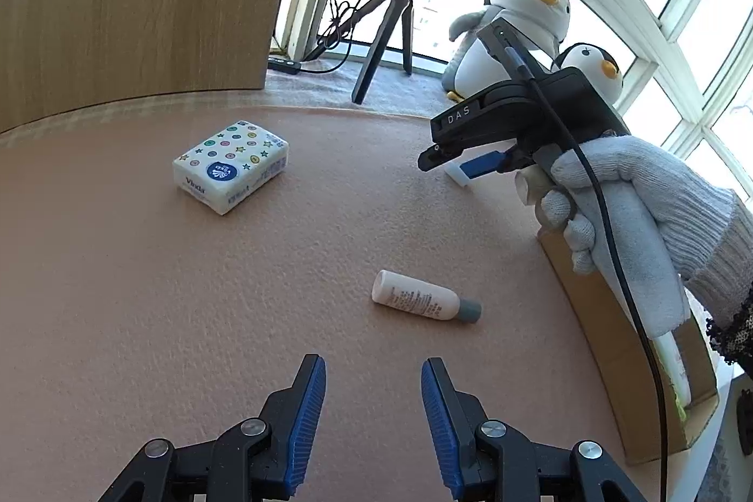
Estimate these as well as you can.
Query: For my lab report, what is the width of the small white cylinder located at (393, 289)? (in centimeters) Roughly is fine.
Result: 2 cm
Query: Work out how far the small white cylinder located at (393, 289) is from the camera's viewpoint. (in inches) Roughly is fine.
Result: 8 in
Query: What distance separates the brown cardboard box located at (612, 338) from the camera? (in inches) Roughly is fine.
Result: 9 in
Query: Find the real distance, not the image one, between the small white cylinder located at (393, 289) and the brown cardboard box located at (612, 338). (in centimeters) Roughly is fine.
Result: 20 cm
